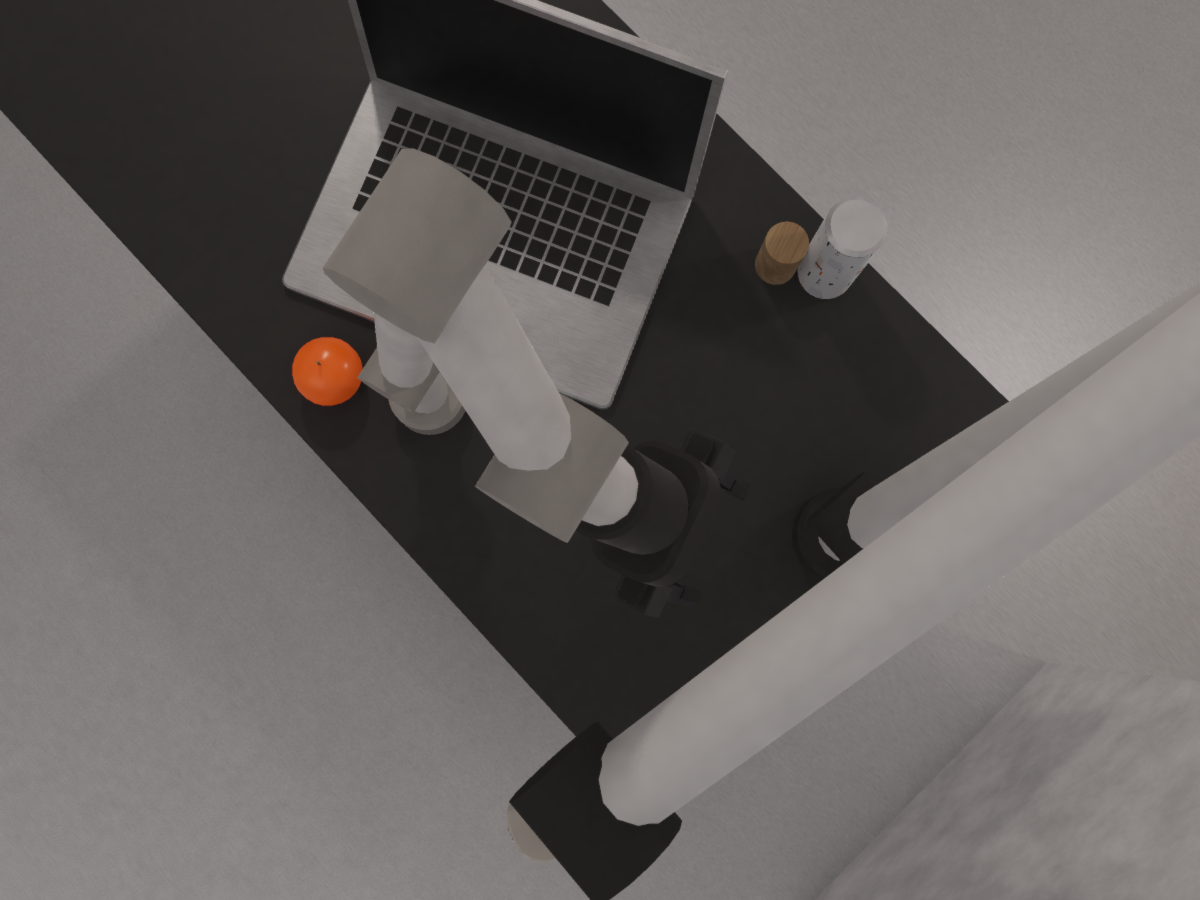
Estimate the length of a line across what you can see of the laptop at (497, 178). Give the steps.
Physical size ≈ 33.3 cm
Edge pixels: (351, 125), (674, 243)
Apparent size = √((674 − 351)² + (243 − 125)²) = 344 px
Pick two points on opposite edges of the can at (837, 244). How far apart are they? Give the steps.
Physical size ≈ 5.1 cm
Edge pixels: (818, 229), (864, 266)
Apparent size = √((864 − 818)² + (266 − 229)²) = 59 px
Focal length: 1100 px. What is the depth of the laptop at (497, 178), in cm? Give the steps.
Distance = focal length × physical size ÷ apparent size = 1100 × 33.3 ÷ 344 = 106.5 cm
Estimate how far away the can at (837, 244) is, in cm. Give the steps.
Distance = focal length × physical size ÷ apparent size = 1100 × 5.1 ÷ 59 = 95.1 cm
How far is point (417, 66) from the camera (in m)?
1.009
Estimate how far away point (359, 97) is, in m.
1.076
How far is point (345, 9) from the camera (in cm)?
108.9
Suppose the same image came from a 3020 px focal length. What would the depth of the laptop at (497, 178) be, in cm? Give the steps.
Distance = focal length × physical size ÷ apparent size = 3020 × 33.3 ÷ 344 = 292.3 cm
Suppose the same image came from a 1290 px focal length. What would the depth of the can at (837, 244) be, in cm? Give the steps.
Distance = focal length × physical size ÷ apparent size = 1290 × 5.1 ÷ 59 = 111.5 cm
